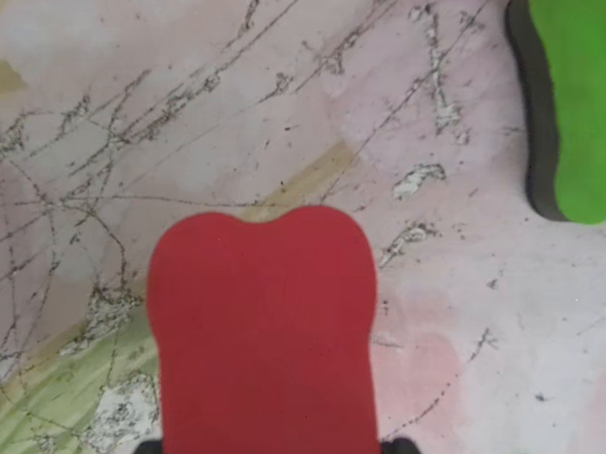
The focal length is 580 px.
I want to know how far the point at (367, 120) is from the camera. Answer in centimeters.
Its depth is about 18.8 centimeters.
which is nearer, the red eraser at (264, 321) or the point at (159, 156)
Pretty sure it's the red eraser at (264, 321).
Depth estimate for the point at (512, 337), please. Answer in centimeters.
Approximately 19.4 centimeters.
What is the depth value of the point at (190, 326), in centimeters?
About 9.2 centimeters from the camera.
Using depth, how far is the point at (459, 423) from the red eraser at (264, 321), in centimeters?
Roughly 12.5 centimeters.
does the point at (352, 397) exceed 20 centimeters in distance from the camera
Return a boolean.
false
